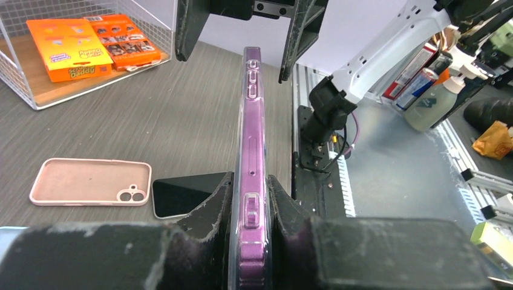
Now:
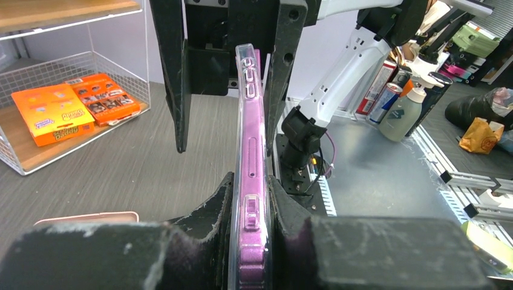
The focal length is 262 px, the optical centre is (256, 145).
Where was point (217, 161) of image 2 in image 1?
[235, 124]
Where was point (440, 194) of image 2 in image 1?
[458, 192]
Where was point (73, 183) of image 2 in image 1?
[86, 125]
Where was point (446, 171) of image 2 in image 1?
[468, 169]
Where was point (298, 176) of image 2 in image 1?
[317, 151]
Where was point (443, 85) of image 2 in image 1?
[486, 77]
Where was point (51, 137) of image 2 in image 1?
[66, 74]
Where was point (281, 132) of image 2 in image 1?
[305, 104]
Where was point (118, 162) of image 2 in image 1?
[133, 110]
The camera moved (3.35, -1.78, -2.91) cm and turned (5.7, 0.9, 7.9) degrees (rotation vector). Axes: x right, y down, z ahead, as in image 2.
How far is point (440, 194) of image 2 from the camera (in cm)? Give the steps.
Same point in image 1: (458, 192)
Lens distortion: small
Without the rotation = (458, 192) rotated by (-5.7, -0.9, -7.9) degrees = (461, 190)
Shift in x = 461 - 440 = 21 px
Pixels from centre = 461 - 256 = 205 px
Depth = (focal length · move right - pixels from centre · move ahead) / shift = (262 · 3.35 - 205 · (-2.91)) / 21 = (877.7 - (-596.55)) / 21 = 1474.25 / 21 = 70.2 cm
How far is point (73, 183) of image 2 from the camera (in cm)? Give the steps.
Same point in image 1: (86, 125)
Lens distortion: small
Without the rotation = (86, 125) rotated by (-5.7, -0.9, -7.9) degrees = (80, 175)
Shift in y = 175 - 183 = -8 px, too small to triangulate
Depth by eye ≈ 47.9 cm
